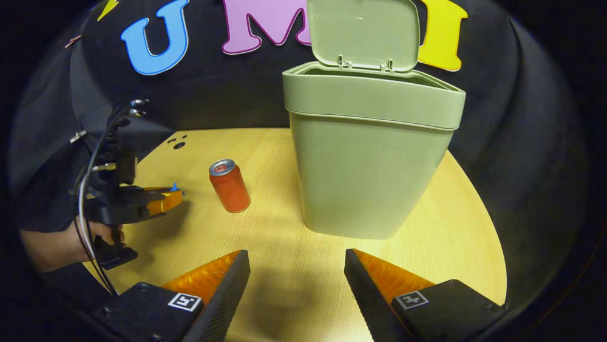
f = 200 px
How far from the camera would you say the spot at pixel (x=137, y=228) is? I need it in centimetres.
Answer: Around 33.4 centimetres.
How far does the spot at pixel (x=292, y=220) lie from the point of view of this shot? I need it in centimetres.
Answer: 35.2 centimetres.
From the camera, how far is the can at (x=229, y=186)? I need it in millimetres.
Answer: Roughly 333 millimetres from the viewpoint.
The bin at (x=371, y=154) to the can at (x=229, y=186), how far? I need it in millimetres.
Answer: Roughly 253 millimetres in a straight line.
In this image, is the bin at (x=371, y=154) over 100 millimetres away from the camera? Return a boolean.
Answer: true
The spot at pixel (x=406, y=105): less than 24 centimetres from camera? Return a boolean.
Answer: true
